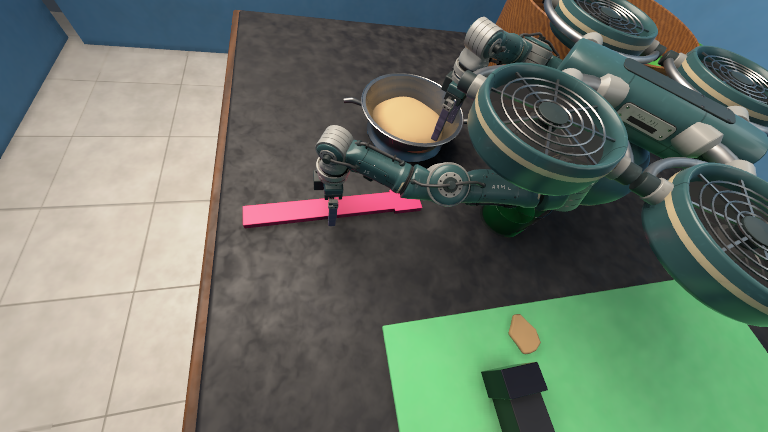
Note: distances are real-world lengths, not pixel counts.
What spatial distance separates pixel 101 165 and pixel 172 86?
675 millimetres

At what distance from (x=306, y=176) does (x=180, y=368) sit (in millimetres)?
982

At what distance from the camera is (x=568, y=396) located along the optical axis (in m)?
0.646

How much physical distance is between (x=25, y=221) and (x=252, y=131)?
1.337 meters

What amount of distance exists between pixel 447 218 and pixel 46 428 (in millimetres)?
1530

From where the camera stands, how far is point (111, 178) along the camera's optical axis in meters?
1.496

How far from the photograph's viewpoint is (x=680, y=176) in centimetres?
43.9

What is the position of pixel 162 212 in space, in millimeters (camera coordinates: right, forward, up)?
(-1097, 1457, 17)

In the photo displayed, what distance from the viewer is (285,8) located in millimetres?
1939

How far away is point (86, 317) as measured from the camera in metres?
1.186

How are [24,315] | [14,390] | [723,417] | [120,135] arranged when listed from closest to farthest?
[723,417] → [14,390] → [24,315] → [120,135]

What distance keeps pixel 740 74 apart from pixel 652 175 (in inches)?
20.84

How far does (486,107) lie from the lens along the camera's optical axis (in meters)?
0.433

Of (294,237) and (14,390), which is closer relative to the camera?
(294,237)

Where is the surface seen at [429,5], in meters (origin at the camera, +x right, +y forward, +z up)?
(0.321, 2.078, 1.487)

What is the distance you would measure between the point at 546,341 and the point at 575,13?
0.765 m

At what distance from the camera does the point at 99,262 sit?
129.5 cm

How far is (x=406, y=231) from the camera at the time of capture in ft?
2.593

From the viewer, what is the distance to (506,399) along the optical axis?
56.6 centimetres

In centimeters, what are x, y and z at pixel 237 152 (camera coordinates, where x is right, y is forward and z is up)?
(-40.7, 81.7, 17.6)

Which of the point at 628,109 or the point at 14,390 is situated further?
the point at 14,390

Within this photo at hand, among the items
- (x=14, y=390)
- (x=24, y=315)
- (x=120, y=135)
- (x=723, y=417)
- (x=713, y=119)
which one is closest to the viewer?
(x=713, y=119)

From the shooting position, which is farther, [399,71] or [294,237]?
[399,71]
